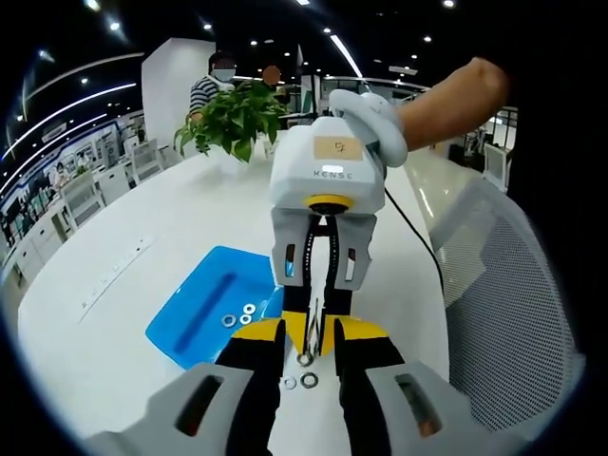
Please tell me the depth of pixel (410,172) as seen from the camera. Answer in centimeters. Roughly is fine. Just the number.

312

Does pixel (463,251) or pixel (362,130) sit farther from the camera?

pixel (463,251)

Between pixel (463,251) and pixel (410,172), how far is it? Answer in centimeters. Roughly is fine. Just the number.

336

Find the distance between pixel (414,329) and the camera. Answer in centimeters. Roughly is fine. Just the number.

20

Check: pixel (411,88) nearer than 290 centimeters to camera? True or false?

false

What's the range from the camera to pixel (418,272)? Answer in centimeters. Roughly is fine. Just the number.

28

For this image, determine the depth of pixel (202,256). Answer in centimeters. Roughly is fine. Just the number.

32

